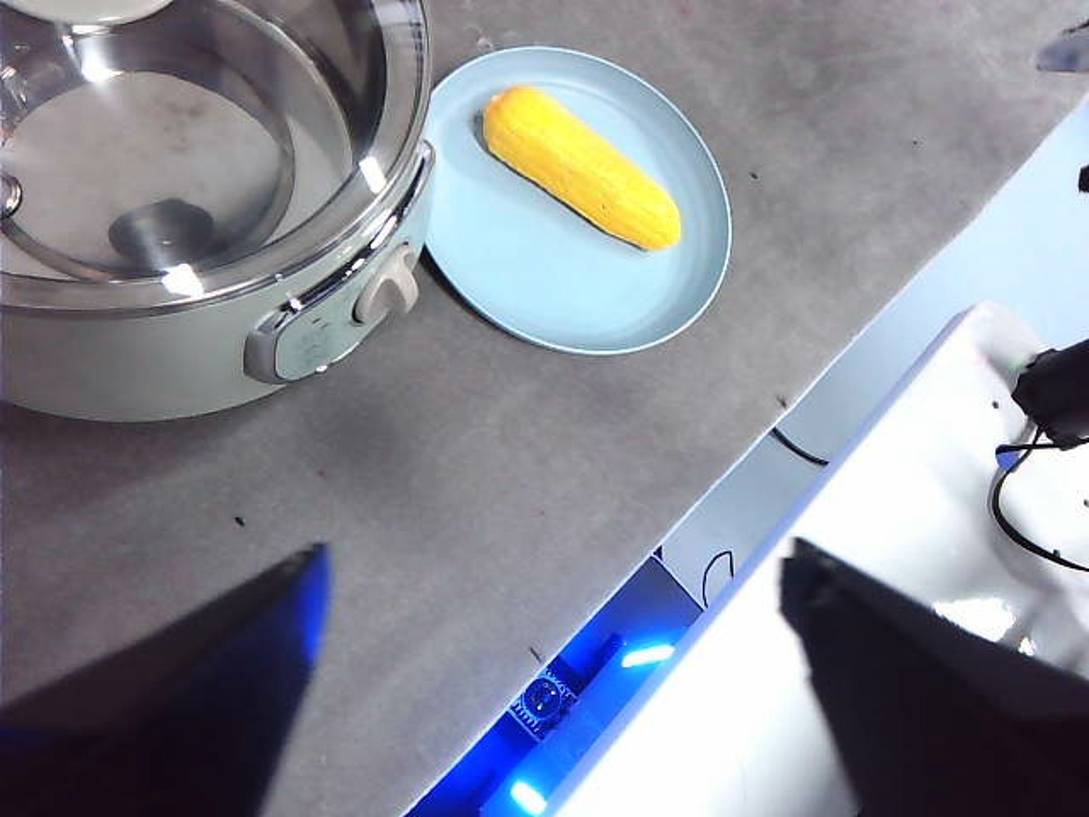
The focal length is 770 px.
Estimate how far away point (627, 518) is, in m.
0.426
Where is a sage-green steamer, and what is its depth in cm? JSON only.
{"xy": [153, 358], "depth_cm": 28.5}
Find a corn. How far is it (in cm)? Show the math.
Position in the image: (581, 165)
Endpoints: (490, 102), (680, 238)
Span in the image = sqrt((680 - 490)^2 + (238 - 102)^2) = 234 px
Real span: about 13.7 cm
Distance from the camera = focal length * real span / span in the image = 770 * 13.7 / 234 = 45.1 cm
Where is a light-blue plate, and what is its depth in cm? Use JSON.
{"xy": [545, 281], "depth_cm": 45.0}
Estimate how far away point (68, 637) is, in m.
0.336
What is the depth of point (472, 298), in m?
0.422
